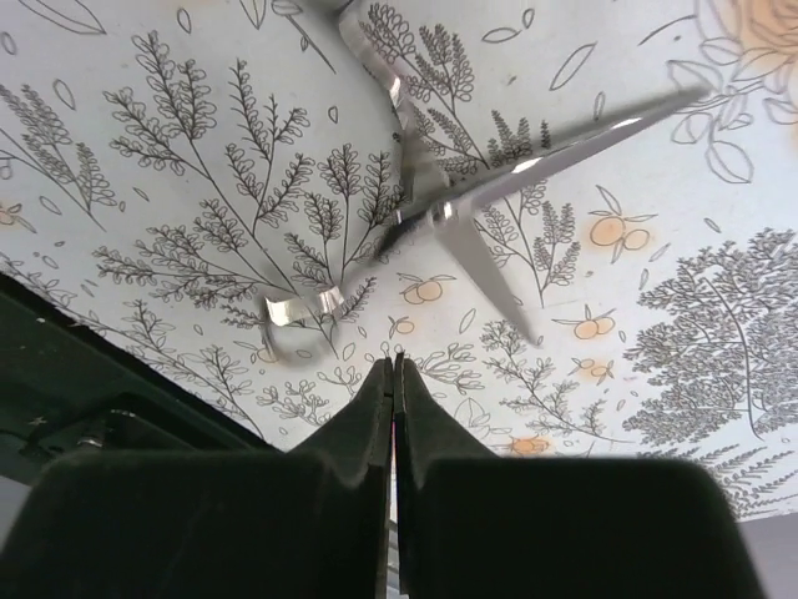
[request] Is the scissors @ (442, 209) less than 9 cm from where the fingers end?
[reply] Yes.
